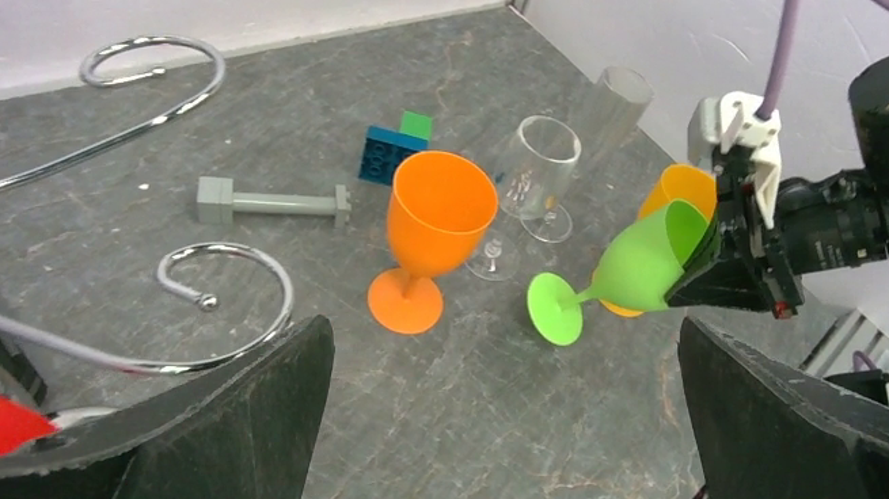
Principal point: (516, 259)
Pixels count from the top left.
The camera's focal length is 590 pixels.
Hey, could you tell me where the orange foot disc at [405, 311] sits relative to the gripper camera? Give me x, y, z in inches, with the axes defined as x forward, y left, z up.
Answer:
(22.4, 4.3, -2.0)
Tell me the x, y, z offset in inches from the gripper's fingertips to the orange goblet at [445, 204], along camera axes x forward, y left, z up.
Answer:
(14.2, 2.4, 2.6)
